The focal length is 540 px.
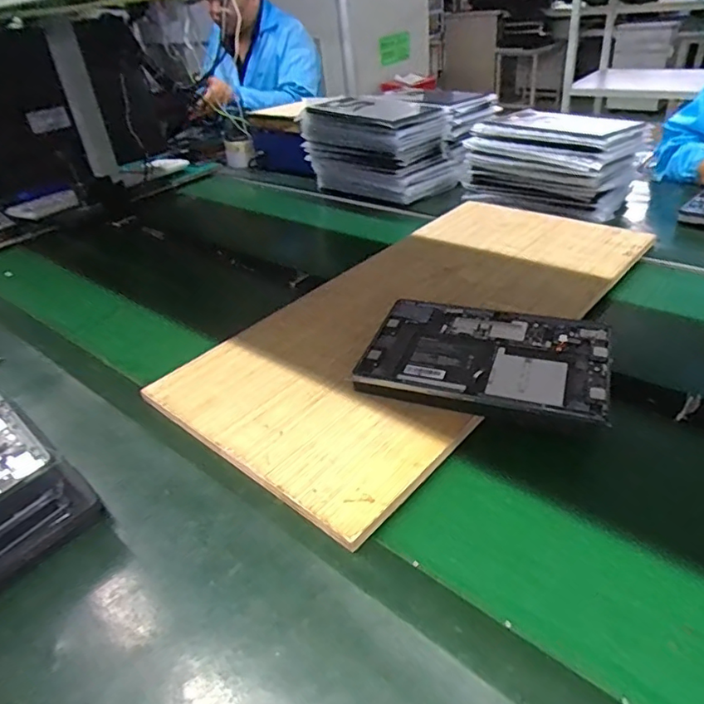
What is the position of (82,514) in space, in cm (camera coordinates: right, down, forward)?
(-25.9, 15.6, 52.2)

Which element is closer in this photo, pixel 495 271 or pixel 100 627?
pixel 100 627

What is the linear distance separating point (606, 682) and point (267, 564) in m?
0.265

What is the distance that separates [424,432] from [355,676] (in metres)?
0.230

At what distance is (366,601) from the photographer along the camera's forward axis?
1.391 ft

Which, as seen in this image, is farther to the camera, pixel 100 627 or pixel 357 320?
pixel 357 320

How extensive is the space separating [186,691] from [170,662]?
0.097ft

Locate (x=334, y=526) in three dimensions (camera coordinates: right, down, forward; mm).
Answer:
(-14, 148, 460)

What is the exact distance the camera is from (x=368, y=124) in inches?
41.94

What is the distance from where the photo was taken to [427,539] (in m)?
0.462

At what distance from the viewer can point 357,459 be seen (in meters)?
0.525

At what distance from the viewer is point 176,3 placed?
3.513ft

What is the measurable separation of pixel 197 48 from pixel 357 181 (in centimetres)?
52.5

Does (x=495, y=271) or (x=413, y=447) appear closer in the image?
(x=413, y=447)

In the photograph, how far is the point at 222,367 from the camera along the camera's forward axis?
2.229 feet

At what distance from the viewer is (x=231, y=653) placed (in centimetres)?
40.7

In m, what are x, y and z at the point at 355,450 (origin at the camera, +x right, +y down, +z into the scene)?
(0.004, 0.097, 0.535)

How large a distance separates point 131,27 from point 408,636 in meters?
1.097

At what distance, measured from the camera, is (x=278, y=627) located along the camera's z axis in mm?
418

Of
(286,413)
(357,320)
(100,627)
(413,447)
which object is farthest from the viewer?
(357,320)

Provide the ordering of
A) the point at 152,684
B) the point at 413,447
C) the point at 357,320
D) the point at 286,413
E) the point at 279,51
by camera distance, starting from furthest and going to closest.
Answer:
the point at 279,51, the point at 357,320, the point at 286,413, the point at 413,447, the point at 152,684

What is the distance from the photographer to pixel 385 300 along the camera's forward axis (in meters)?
0.763

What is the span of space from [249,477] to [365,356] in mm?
186
